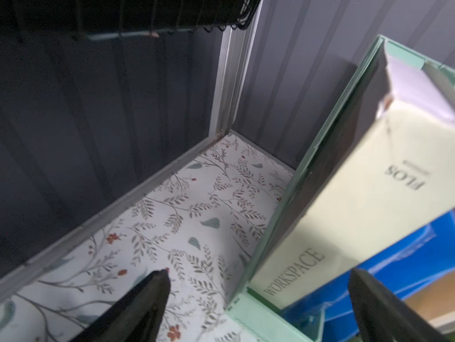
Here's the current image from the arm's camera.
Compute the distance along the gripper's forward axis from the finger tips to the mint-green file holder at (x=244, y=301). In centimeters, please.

5 centimeters

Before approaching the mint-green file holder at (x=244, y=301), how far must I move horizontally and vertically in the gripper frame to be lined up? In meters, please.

left by 0.01 meters and down by 0.10 meters

